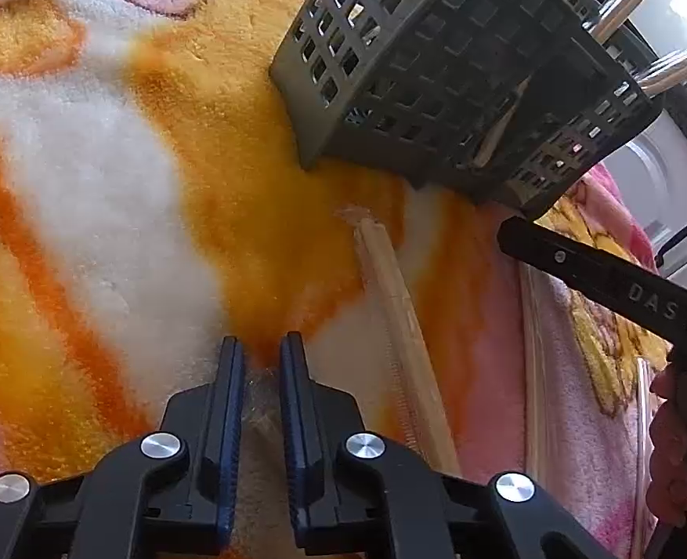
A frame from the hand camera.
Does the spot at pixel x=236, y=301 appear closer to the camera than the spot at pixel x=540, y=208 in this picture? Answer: yes
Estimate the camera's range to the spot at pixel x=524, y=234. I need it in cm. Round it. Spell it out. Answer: twenty-two centimetres
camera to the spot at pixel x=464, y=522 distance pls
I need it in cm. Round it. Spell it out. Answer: seven centimetres
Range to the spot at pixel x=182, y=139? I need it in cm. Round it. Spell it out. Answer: fifteen centimetres
